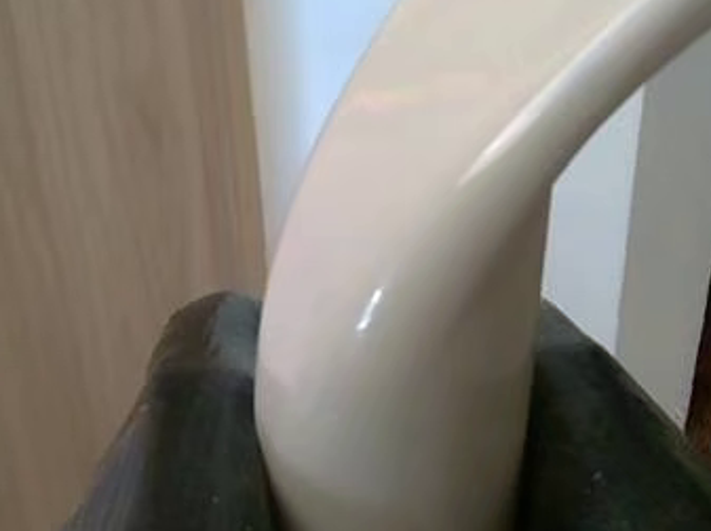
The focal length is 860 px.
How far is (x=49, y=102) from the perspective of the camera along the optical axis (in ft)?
2.566

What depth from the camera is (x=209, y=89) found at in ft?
2.940

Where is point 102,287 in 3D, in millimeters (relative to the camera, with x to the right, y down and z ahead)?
(-260, 22, 860)

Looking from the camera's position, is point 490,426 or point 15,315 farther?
point 15,315

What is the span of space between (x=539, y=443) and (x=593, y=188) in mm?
633

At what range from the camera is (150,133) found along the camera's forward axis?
0.859m

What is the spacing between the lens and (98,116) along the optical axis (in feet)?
2.686

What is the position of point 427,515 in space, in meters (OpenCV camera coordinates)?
(0.005, 0.018, 0.060)

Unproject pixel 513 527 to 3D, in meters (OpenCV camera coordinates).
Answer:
(0.012, 0.021, 0.067)

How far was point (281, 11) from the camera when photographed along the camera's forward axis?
2.836 ft

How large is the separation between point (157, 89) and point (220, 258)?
20.0cm

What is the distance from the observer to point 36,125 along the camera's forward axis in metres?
0.779

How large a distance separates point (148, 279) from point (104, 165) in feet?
0.436

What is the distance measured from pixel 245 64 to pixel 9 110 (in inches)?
10.30

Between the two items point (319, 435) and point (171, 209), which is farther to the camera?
point (171, 209)

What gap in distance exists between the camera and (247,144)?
943 mm

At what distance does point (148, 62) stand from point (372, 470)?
2.745ft

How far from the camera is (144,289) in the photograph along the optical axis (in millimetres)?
896

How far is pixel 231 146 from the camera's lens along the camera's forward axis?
928 mm
